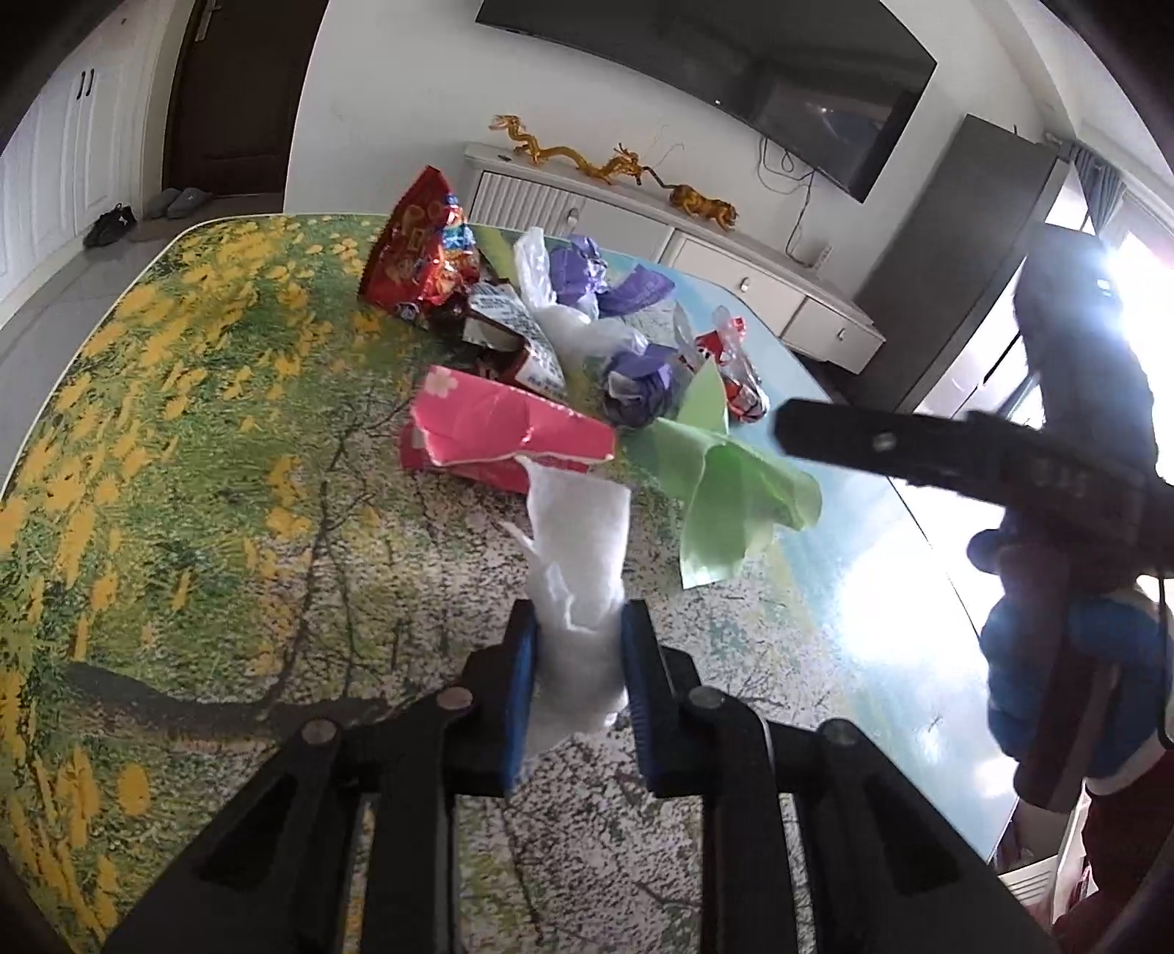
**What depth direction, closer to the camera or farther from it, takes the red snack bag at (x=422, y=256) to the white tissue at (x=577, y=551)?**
closer

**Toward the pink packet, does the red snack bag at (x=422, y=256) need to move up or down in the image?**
down

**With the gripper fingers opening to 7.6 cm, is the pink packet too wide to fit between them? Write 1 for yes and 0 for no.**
0

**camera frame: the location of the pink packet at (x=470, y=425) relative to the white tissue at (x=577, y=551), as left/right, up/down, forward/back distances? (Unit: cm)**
3.5 cm to the left; 3.7 cm up; 2.8 cm forward

